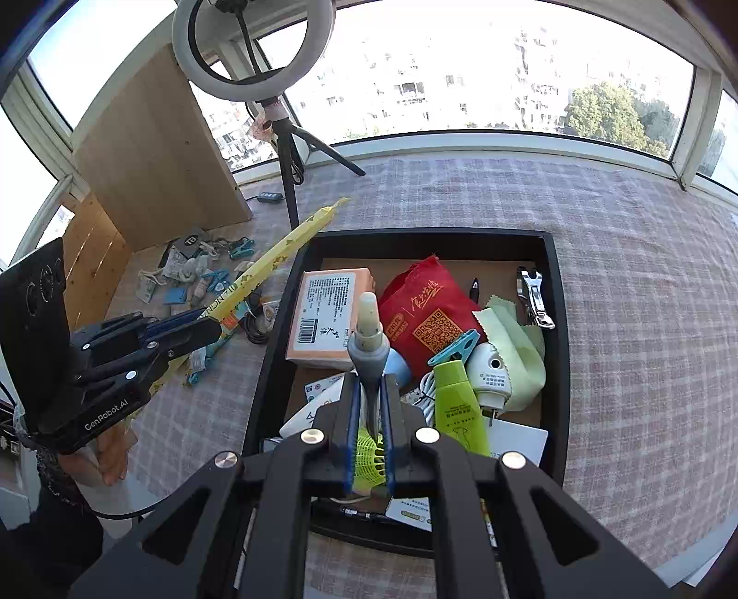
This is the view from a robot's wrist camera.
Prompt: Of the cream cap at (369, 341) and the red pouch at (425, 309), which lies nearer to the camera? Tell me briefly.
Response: That would be the cream cap.

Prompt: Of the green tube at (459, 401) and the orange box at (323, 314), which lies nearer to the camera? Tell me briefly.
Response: That would be the green tube.

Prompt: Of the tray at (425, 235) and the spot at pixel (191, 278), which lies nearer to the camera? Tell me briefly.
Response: That would be the tray at (425, 235).

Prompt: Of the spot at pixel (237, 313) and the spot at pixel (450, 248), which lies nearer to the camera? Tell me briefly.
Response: That would be the spot at pixel (450, 248).

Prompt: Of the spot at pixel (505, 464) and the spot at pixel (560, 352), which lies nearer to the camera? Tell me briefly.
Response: That would be the spot at pixel (505, 464).

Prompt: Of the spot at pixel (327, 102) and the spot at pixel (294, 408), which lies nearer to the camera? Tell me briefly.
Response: That would be the spot at pixel (294, 408).

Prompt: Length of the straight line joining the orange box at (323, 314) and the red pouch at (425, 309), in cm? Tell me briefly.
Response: It's about 11.0 cm.

